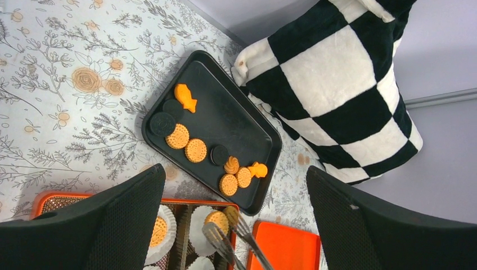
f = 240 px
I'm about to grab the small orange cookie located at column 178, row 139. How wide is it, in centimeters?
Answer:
It's about 4.8 cm across.
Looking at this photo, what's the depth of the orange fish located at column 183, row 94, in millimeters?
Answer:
470 mm from the camera.
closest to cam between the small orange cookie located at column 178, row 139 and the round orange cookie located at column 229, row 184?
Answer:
The closer one is the small orange cookie.
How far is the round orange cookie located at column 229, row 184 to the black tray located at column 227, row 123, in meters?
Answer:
Best guess: 0.139 m.
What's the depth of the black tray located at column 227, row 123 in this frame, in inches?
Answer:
Estimated at 22.2 in.
